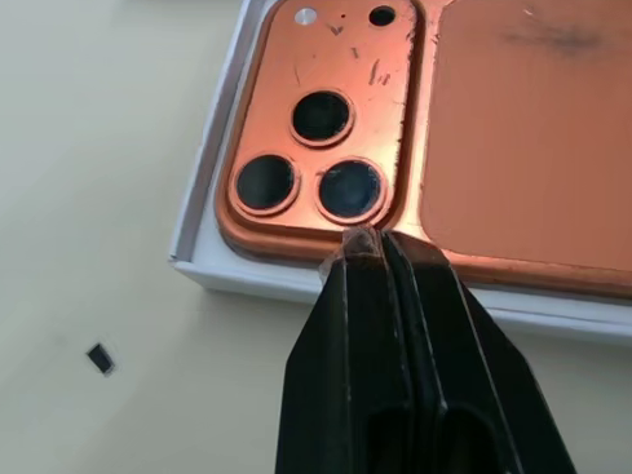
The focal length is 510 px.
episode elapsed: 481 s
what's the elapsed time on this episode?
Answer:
The episode's elapsed time is 481 s.
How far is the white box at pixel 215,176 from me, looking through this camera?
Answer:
The camera is separated from the white box at pixel 215,176 by 0.129 m.
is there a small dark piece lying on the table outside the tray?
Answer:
Yes, there is
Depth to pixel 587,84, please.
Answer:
Pixel 587,84 is at a depth of 0.111 m.
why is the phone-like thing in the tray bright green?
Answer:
It's orange, not green
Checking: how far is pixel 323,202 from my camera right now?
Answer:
Pixel 323,202 has a depth from the camera of 0.114 m.
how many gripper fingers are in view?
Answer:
Two
